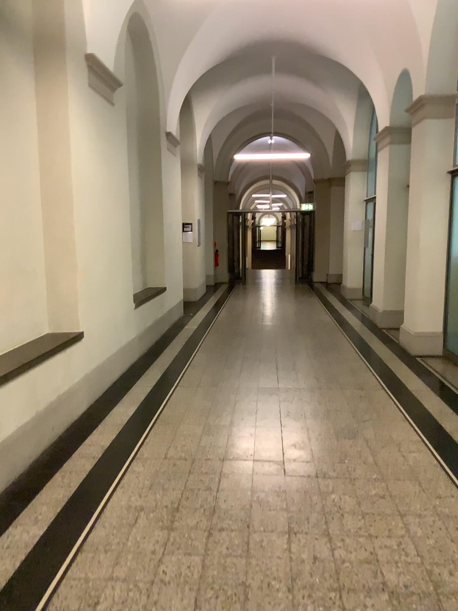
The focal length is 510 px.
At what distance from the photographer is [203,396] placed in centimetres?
463

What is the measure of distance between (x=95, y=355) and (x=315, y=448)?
2.17 meters

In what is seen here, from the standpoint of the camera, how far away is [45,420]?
3.62m

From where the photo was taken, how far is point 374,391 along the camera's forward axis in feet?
15.4

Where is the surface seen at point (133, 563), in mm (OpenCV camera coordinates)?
(-432, 1208, 2320)

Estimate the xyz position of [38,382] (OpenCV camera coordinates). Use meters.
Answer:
(-1.29, 0.57, 3.46)

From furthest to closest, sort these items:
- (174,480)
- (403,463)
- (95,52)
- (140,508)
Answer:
(95,52) → (403,463) → (174,480) → (140,508)

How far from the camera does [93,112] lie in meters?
4.54

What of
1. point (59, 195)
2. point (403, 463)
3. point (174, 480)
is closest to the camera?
point (174, 480)

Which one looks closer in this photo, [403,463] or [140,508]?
[140,508]

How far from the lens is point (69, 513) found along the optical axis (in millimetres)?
2730

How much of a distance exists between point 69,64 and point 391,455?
12.7 ft

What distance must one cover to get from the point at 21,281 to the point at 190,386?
1915 millimetres

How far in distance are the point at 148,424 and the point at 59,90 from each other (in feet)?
9.09

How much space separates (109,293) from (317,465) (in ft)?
8.65

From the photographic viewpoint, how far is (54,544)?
8.08 feet

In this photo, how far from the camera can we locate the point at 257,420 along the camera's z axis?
4.05m

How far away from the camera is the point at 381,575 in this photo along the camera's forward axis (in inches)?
87.9

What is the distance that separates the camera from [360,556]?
7.76 feet

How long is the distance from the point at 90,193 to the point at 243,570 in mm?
3346

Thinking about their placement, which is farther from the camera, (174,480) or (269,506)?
(174,480)

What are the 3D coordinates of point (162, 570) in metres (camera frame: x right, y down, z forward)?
(-0.29, 1.22, 2.27)
